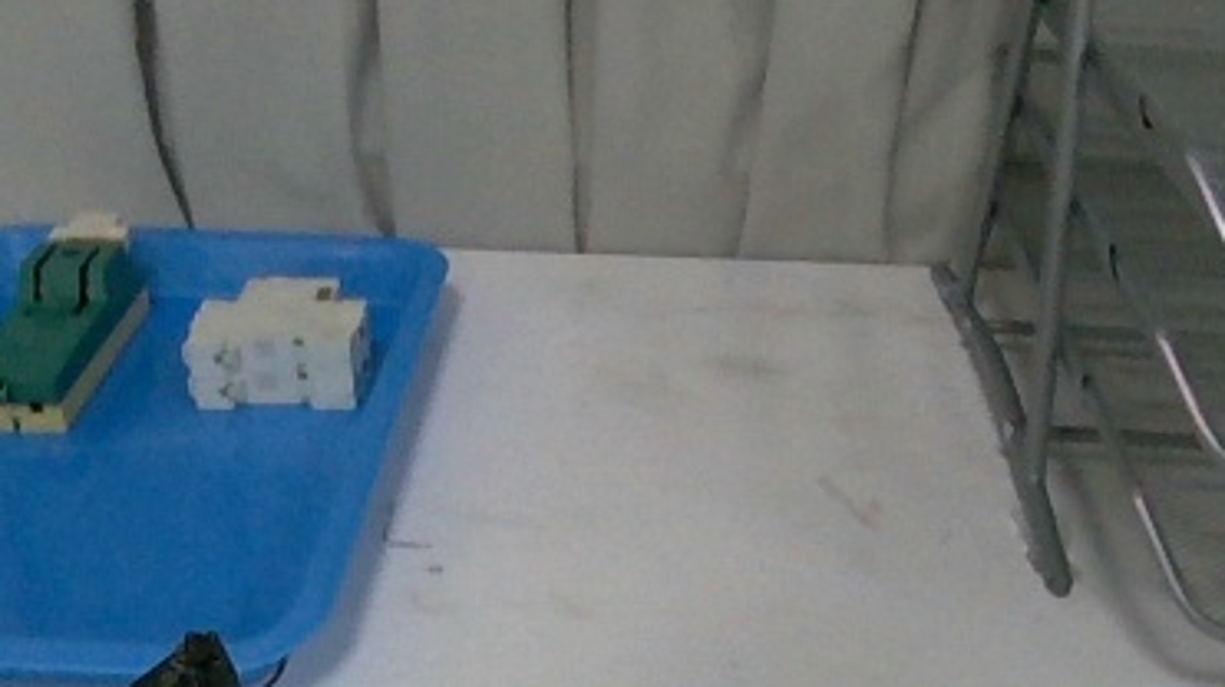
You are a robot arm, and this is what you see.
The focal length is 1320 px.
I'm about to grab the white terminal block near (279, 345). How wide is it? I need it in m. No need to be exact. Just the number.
0.08
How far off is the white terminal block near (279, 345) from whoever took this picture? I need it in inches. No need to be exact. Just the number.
23
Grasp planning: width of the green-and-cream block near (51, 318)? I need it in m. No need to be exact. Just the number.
0.05
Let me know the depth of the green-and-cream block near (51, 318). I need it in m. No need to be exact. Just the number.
0.61
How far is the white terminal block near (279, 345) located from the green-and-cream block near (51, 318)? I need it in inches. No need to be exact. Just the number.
4
